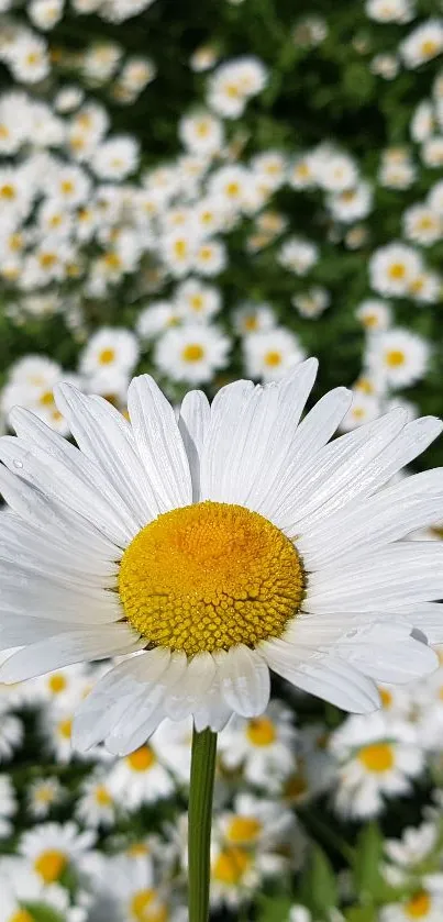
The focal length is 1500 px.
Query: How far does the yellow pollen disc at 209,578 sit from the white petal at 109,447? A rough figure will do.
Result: About 3 cm.
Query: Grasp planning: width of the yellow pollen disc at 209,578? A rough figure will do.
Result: 2 cm wide.
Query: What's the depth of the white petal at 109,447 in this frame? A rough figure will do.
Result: Estimated at 17 cm.
